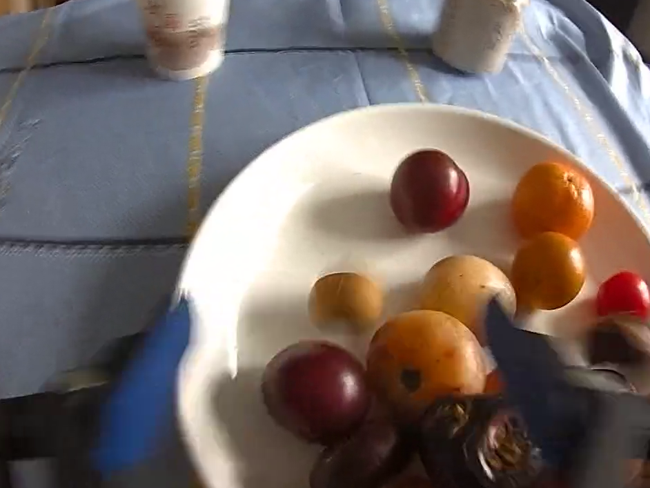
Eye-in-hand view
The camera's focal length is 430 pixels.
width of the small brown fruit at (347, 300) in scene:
2.2 cm
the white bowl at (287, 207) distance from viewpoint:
19.6 cm
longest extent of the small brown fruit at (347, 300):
3.2 cm
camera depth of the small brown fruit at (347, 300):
16.9 cm
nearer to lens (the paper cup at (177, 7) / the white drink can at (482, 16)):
the paper cup
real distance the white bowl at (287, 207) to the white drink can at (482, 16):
21.1 cm
